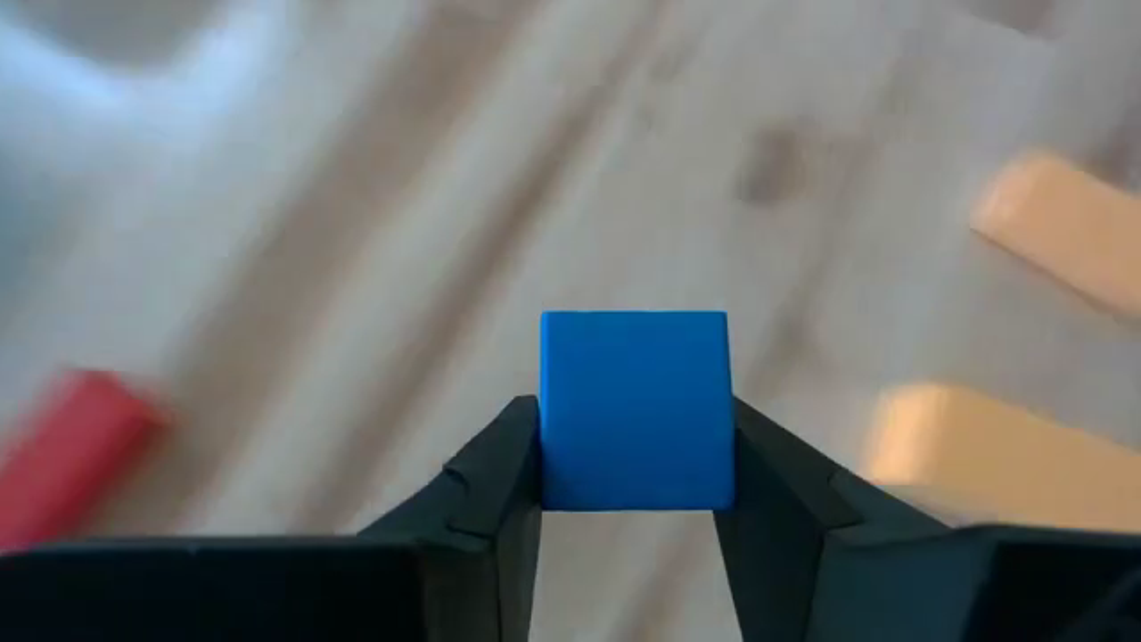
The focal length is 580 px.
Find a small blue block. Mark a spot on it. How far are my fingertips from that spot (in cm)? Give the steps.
Where the fingertips would meet: at (628, 427), depth: about 11.0 cm
Small blue block: at (635, 386), depth: about 8.7 cm
Forward = object depth - fingertip depth = 8.7 - 11.0 = -2.3 cm
Right of the fingertips: about -0.1 cm
Down from the fingertips: about -1.0 cm
Straight-line distance = sqrt(forward^2 + right^2 + down^2) = sqrt((-2.3)^2 + (-0.1)^2 + (-1.0)^2) = 2.5 cm
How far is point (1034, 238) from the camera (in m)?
0.188
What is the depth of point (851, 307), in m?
0.194
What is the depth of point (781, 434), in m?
0.089
